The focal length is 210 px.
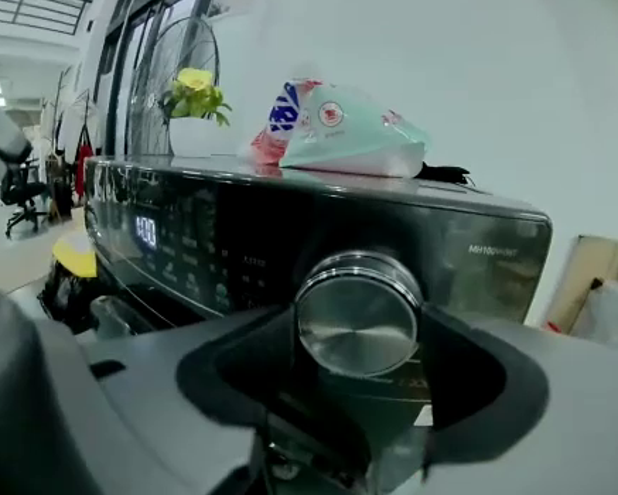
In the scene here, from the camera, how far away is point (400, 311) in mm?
94

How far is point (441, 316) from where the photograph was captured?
2.89 inches

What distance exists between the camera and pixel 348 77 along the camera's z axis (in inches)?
27.15

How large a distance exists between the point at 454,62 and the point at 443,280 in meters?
0.935

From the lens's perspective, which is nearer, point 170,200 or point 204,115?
point 170,200

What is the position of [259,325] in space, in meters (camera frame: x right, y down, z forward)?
(-0.018, 0.028, 0.076)

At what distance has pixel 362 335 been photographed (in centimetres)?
9.8

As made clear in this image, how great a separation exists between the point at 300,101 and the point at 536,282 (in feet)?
0.857

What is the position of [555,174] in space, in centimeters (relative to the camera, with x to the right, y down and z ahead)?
(95.7, -24.0, 46.2)

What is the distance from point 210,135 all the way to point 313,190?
35.6 centimetres

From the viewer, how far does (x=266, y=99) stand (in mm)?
863

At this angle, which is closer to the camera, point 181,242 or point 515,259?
point 515,259

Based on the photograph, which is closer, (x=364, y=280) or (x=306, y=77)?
(x=364, y=280)

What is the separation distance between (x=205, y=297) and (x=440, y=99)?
2.983 feet

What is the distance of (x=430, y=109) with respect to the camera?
60.6 centimetres

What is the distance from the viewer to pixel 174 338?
6.0cm

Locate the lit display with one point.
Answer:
(143, 231)

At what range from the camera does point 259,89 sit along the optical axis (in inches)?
33.79
